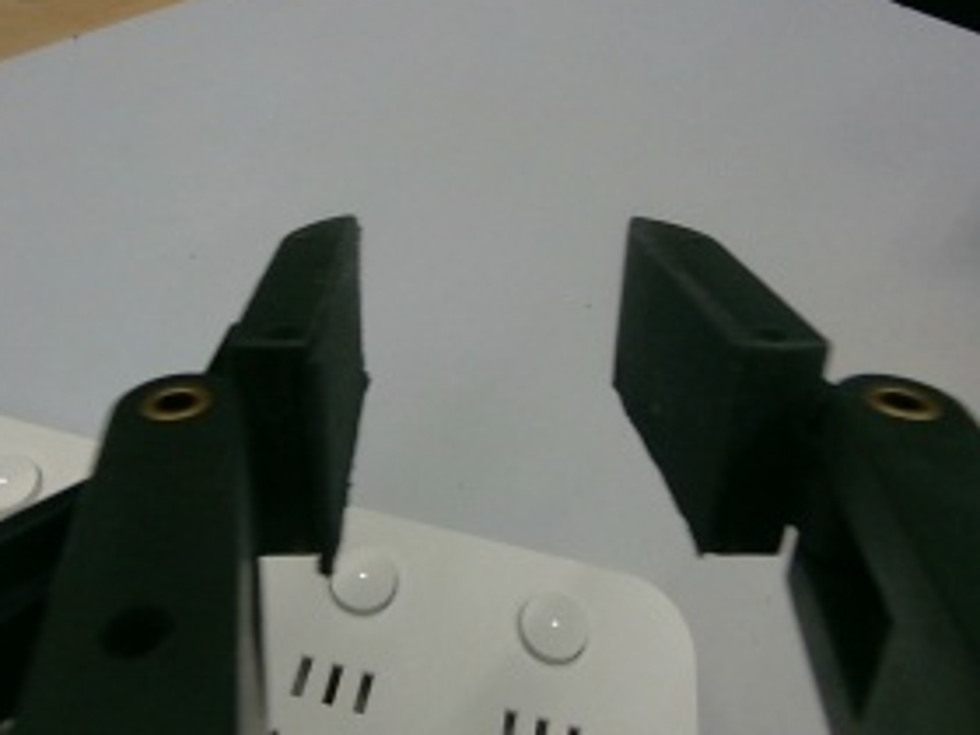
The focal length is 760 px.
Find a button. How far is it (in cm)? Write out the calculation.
Pixel: (554, 621)
Edge pixels: (528, 602), (580, 653)
Apparent size = √((580 - 528)² + (653 - 602)²) = 73 px
Physical size ≈ 1.5 cm
Distance = focal length · physical size / apparent size = 760 · 1.5 / 73 = 15.6 cm
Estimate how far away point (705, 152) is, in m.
0.34
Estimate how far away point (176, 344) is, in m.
0.24
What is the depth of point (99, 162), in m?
0.30
